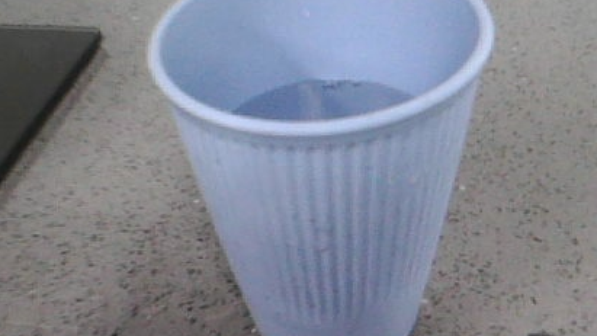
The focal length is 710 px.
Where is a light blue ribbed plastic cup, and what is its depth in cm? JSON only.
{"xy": [327, 208], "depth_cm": 15.6}
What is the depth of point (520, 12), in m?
0.371
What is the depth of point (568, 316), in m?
0.231
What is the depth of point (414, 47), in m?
0.196
